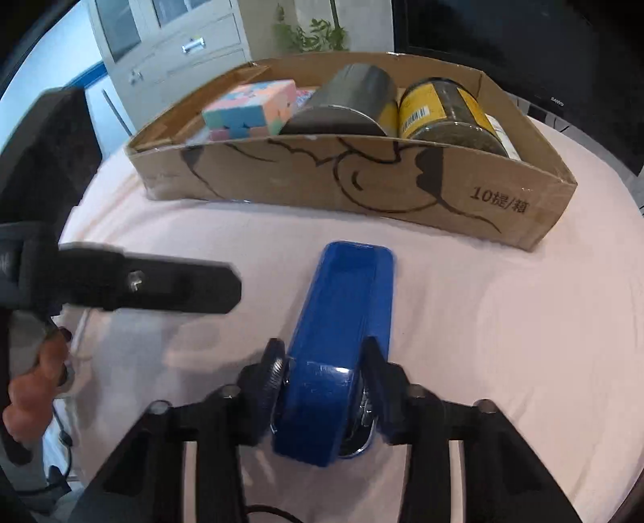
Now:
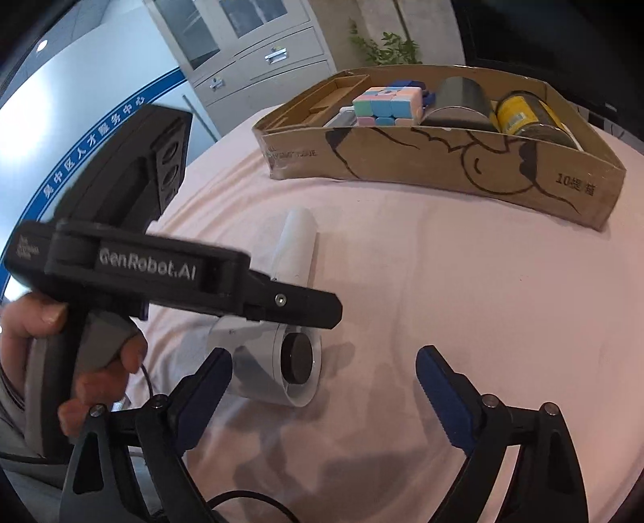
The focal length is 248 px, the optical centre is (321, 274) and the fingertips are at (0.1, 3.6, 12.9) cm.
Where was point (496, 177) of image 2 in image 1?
[384, 192]
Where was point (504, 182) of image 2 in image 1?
[396, 198]
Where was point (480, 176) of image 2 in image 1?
[362, 192]
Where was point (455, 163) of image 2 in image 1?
[327, 178]
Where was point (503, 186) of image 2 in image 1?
[395, 203]
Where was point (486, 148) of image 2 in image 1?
[367, 158]
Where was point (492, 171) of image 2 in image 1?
[378, 186]
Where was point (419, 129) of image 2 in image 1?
[277, 140]
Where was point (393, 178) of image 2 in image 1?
[257, 197]
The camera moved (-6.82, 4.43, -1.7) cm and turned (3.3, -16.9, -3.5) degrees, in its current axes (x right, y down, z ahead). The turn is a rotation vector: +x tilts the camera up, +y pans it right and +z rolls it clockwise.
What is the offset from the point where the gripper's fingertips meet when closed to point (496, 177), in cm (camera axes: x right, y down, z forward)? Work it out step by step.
In image 1: (384, 192)
Lens distortion: too large to triangulate
Estimated depth ≈ 17.9 cm
Right of the camera ≈ 16.7 cm
Down from the camera ≈ -9.3 cm
Offset = (right, down, depth) - fingertips = (16.7, -9.3, 17.9) - (0.1, 3.6, 12.9) = (16.6, -12.9, 5.0) cm
Would the fingertips close on that exact spot? no
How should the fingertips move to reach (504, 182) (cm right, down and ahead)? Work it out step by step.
In image 1: (396, 198)
Lens distortion: too large to triangulate
Estimated depth ≈ 17.8 cm
Right of the camera ≈ 17.7 cm
Down from the camera ≈ -8.9 cm
Offset = (right, down, depth) - fingertips = (17.7, -8.9, 17.8) - (0.1, 3.6, 12.9) = (17.6, -12.5, 4.9) cm
Would the fingertips close on that exact spot? no
